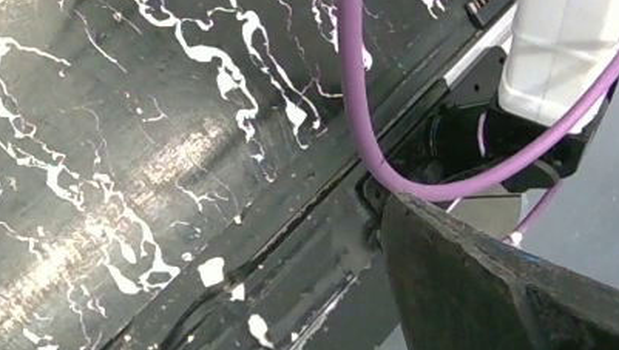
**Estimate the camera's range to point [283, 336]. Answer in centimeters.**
50.1 centimeters.

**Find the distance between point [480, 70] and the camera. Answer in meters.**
0.611 meters.

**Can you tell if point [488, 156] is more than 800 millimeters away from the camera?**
No.

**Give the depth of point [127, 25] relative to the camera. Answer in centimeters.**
43.9 centimeters.

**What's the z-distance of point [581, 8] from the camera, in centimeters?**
36.2 centimeters.

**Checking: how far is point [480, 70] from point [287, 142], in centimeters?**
20.6 centimeters.

